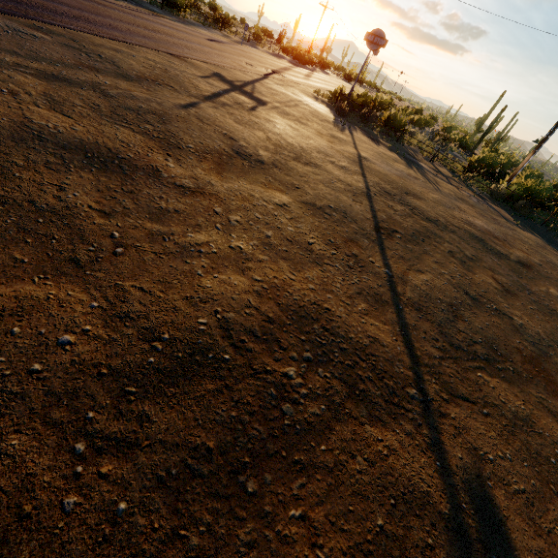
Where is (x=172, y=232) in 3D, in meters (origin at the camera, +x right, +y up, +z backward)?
(-1.39, 0.61, -4.07)

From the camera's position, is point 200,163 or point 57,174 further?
point 200,163

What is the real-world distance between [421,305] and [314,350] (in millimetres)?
2700

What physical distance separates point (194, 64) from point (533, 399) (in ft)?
47.5

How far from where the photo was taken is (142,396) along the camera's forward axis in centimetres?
248

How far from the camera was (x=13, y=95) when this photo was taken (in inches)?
183

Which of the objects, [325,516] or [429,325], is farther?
[429,325]

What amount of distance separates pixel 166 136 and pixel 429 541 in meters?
6.90

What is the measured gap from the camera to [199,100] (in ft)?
28.1

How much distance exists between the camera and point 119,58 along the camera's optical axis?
834 cm

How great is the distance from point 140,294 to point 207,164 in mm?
3656

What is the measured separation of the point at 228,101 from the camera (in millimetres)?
9781

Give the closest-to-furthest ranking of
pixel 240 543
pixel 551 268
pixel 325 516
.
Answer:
1. pixel 240 543
2. pixel 325 516
3. pixel 551 268

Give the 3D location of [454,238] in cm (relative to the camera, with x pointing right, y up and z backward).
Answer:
(501, 116, -870)

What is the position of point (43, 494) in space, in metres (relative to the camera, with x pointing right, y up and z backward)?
(-1.38, -1.26, -1.88)

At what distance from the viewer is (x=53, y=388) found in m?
2.26

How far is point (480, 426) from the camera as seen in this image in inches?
146

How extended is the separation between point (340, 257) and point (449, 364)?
2309mm

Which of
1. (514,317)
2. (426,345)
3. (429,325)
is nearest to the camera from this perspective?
(426,345)

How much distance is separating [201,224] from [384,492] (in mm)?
3750

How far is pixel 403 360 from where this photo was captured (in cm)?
404

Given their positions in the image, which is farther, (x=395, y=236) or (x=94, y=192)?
(x=395, y=236)

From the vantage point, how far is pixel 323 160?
9.26m
